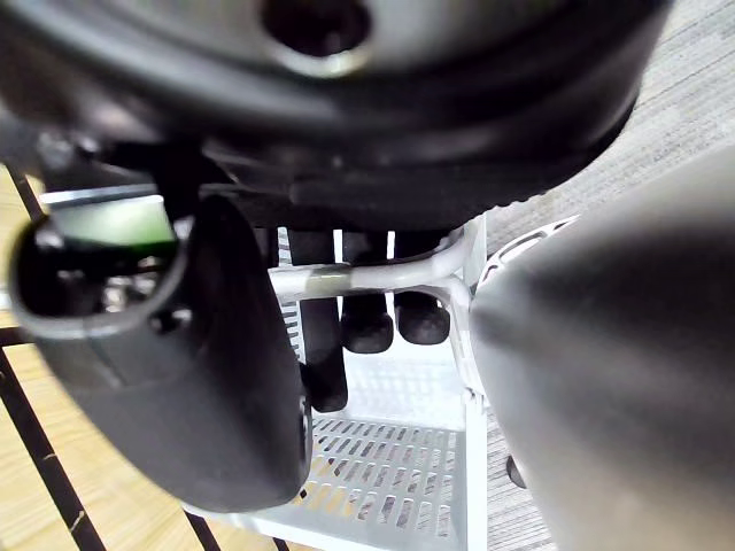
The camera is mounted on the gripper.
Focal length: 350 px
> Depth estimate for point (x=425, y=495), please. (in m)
0.283 meters
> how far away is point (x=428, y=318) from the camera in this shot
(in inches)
4.7 inches
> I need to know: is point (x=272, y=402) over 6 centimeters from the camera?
yes
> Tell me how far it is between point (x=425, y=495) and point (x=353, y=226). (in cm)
27.9 centimeters
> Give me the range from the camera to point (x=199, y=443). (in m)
0.075 meters
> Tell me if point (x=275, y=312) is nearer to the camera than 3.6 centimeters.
no
